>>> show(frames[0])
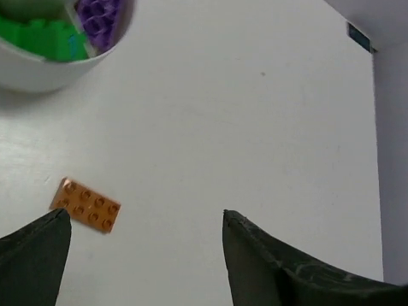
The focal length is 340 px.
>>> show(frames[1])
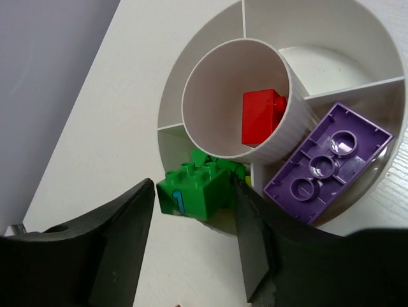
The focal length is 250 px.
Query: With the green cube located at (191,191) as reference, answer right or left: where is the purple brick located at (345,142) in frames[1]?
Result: right
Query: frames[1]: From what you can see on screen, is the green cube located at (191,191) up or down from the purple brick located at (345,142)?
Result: down
